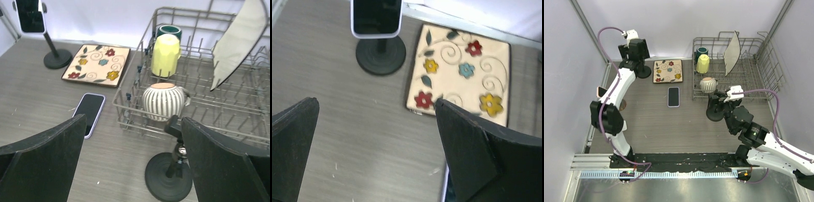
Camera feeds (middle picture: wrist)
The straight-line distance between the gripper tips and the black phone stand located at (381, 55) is 11.7 inches.
